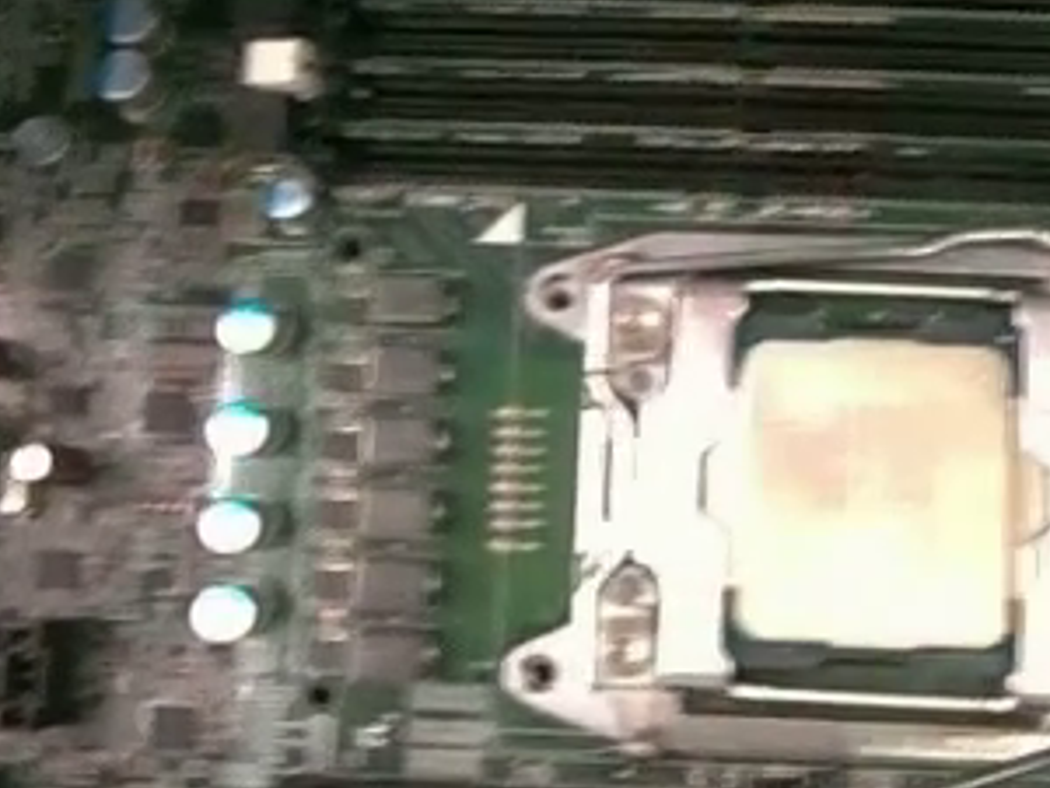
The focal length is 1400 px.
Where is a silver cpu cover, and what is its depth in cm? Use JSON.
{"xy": [824, 516], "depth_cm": 19.7}
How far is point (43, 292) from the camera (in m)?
0.212
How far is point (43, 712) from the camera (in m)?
0.195
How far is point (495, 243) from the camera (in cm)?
21.2
